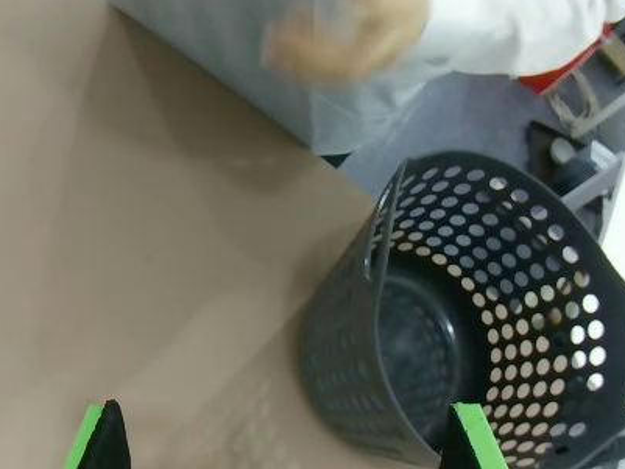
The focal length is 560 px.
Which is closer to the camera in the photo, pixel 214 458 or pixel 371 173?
pixel 214 458

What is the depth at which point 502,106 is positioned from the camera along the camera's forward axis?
2.090m

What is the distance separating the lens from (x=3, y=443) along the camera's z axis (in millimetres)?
397

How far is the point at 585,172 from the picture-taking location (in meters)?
2.003

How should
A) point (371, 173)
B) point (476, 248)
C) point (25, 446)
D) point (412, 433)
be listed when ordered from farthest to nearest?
point (371, 173)
point (476, 248)
point (25, 446)
point (412, 433)

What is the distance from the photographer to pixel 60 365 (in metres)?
0.438

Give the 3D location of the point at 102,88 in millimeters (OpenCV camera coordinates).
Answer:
(-216, -154, 545)

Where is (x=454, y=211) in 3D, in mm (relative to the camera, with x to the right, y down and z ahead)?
(125, -21, 489)

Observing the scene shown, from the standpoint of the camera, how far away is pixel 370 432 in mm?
406

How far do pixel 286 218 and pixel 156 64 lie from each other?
22.1 centimetres

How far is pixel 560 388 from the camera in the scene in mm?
449

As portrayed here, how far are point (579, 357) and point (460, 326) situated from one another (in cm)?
15.0

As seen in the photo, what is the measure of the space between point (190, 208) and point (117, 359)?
0.525ft

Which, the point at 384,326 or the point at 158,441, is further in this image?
the point at 384,326

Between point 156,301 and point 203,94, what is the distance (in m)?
0.231

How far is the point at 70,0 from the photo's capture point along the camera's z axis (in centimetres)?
57.0

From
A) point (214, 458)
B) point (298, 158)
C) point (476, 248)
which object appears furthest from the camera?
point (298, 158)

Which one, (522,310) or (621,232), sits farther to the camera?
(621,232)

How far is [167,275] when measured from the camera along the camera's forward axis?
0.501 meters

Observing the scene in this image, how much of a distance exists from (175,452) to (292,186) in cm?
28.7

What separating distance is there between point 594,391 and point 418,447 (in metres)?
0.189

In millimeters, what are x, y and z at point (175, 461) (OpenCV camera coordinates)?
(-116, 193, 444)

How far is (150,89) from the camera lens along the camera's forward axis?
56.3 cm
